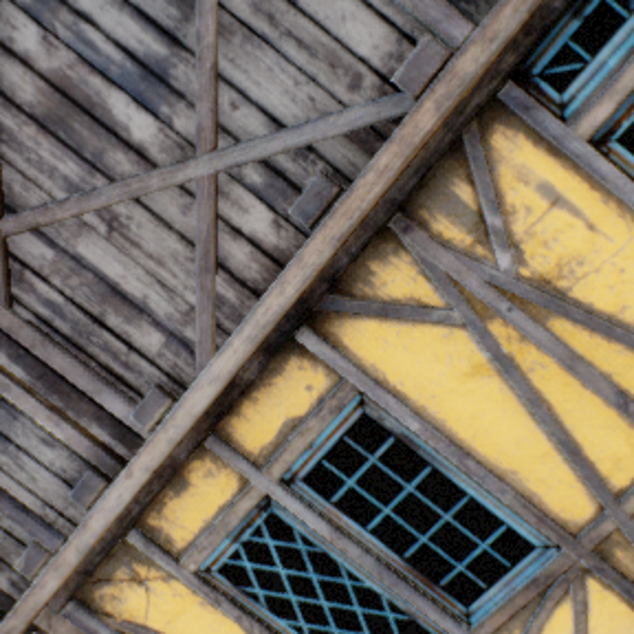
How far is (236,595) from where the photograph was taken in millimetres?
4022

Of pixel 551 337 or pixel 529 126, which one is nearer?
pixel 529 126

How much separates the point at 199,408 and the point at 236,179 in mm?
1097

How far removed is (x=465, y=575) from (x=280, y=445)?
1.20 m

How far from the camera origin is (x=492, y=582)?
12.4 ft

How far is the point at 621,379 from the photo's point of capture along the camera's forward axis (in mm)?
3371

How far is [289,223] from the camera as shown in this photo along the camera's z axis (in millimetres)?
3067

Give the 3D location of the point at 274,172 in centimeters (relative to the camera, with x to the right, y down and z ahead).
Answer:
(-19, -62, 301)

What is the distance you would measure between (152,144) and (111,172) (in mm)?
238

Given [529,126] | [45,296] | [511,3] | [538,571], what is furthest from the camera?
[538,571]

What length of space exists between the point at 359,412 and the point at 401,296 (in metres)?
0.65

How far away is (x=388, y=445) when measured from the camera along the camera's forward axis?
362 cm

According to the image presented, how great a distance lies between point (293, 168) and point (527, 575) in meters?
2.44

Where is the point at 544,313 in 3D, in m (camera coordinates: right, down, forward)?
(1.05, -0.02, 3.32)

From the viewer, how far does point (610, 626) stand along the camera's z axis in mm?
3787

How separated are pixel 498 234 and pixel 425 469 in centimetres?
126

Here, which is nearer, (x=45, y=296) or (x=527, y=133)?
(x=527, y=133)

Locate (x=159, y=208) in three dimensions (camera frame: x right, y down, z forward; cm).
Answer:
(-71, -49, 311)

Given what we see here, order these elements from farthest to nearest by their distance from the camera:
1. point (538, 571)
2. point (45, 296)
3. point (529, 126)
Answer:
point (538, 571), point (45, 296), point (529, 126)

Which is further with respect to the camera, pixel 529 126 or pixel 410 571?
pixel 410 571

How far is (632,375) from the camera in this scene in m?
3.36

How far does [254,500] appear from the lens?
3780 mm

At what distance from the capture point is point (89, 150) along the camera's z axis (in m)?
3.07
